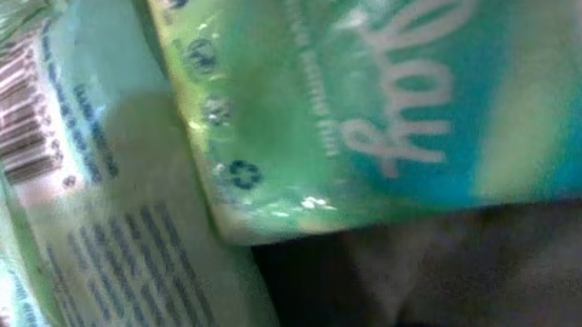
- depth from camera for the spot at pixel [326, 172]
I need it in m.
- I'd estimate 0.062 metres.
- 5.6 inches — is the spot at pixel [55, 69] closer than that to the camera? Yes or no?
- yes
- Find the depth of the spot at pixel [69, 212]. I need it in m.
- Roughly 0.064 metres from the viewpoint.
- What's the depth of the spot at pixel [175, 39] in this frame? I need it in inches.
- It's roughly 2.5 inches from the lens.
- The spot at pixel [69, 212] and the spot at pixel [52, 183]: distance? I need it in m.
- About 0.005 metres.
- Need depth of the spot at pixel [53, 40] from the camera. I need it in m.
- Depth: 0.064 metres.
